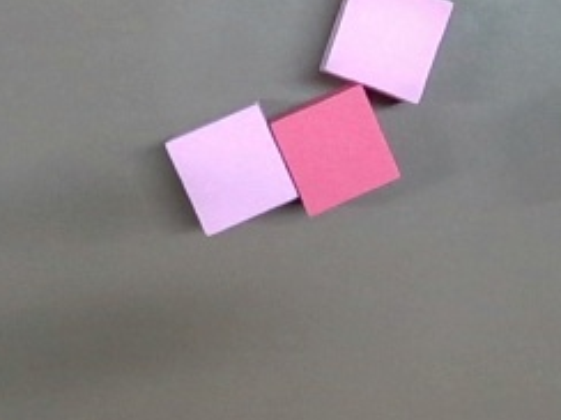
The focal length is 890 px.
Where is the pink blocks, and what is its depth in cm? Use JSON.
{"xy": [385, 37], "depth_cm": 51.5}
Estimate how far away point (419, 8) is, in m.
0.513
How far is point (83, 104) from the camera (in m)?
0.572
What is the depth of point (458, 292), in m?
0.590
